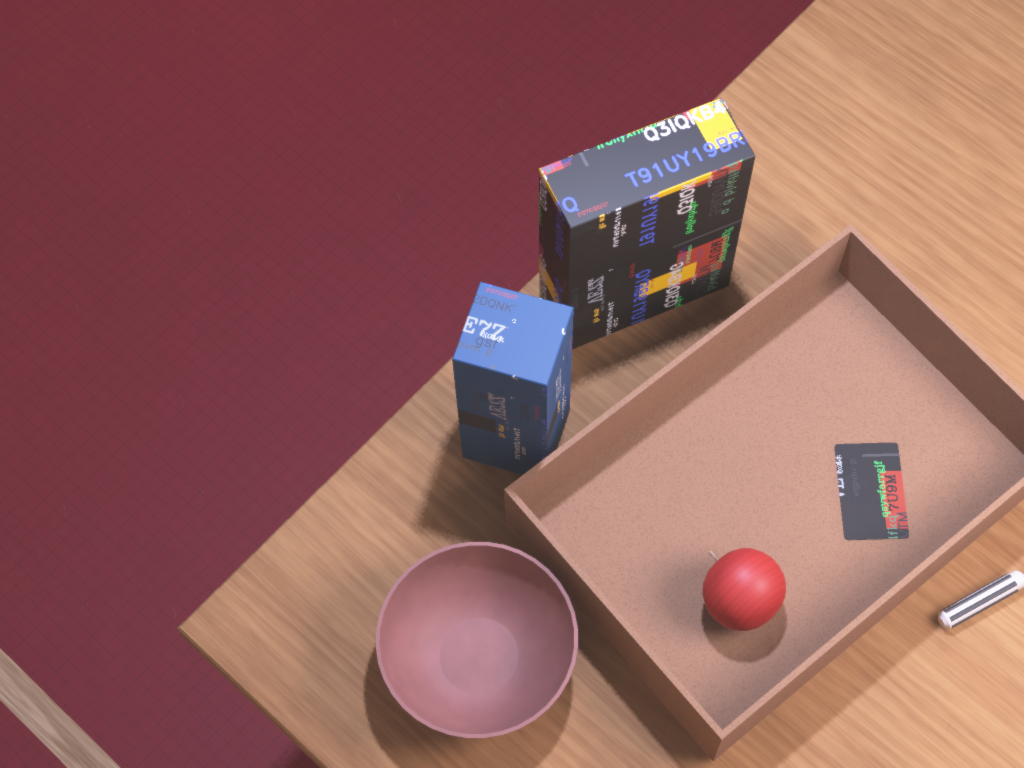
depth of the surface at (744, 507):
1.51 meters
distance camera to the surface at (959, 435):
1.53 meters
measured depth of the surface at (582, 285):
1.47 meters
